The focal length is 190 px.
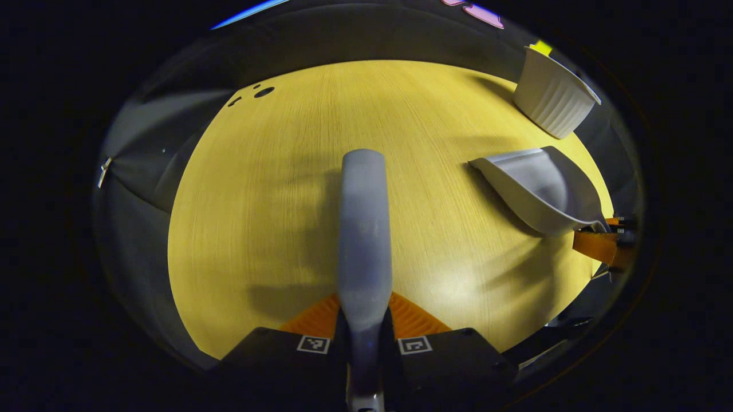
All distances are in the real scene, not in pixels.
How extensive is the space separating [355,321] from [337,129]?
25.7 centimetres

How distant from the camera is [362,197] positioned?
0.422 feet

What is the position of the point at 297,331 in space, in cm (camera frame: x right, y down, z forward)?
(-3.8, 7.7, 7.5)

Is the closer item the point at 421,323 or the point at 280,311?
the point at 421,323

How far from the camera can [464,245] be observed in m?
0.17

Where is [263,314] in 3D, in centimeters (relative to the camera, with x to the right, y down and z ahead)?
(-11.3, 13.2, 14.6)

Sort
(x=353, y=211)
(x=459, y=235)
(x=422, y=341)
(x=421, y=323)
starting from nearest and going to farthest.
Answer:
(x=422, y=341) → (x=421, y=323) → (x=353, y=211) → (x=459, y=235)

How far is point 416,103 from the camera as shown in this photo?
0.858 feet

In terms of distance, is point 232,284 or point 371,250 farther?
point 232,284

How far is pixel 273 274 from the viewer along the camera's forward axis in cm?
16.5

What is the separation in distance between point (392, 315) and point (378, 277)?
31mm

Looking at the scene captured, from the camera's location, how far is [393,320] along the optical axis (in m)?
0.09

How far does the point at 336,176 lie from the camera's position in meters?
0.21

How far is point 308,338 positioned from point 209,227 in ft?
0.78

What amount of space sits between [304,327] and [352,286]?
0.04 m

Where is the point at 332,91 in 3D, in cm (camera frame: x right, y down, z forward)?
(-6.4, -26.0, 28.7)

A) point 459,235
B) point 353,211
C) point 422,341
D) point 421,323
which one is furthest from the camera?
point 459,235

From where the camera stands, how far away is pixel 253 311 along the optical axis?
0.15 metres

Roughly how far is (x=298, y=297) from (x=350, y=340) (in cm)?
8.9

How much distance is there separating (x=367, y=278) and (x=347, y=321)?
36 mm

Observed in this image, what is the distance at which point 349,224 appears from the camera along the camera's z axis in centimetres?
12.1

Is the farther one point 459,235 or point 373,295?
point 459,235

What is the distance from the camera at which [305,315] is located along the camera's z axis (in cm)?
9.3
